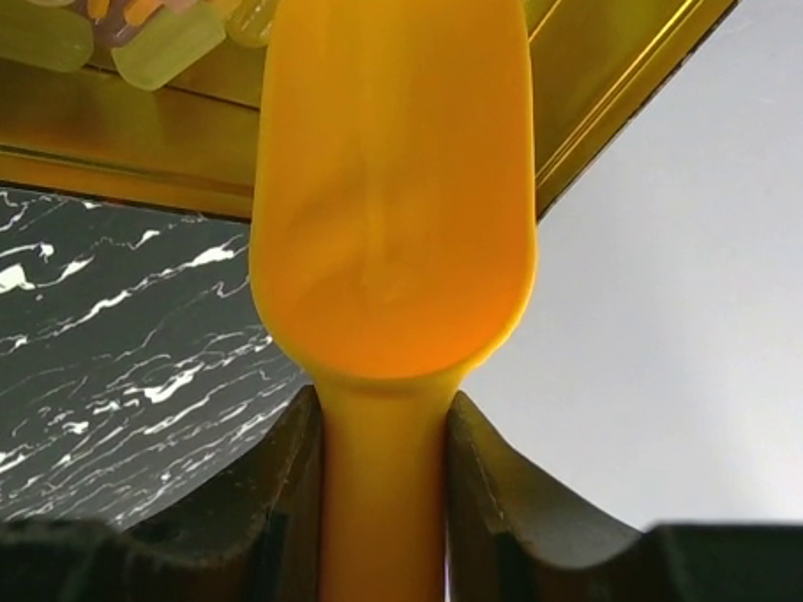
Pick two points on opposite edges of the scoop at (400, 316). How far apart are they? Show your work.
Physical size ≈ 4.1 cm
Endpoints: (262, 316), (517, 316)
Apparent size = 517 - 262 = 255 px
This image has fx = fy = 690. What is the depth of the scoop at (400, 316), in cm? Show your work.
Distance from the camera = focal length · physical size / apparent size = 690 · 4.1 / 255 = 11.1 cm
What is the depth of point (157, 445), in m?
0.506
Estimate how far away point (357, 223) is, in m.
0.111
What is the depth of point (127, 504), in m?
0.083
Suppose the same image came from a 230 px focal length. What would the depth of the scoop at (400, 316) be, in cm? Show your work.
Distance from the camera = focal length · physical size / apparent size = 230 · 4.1 / 255 = 3.7 cm
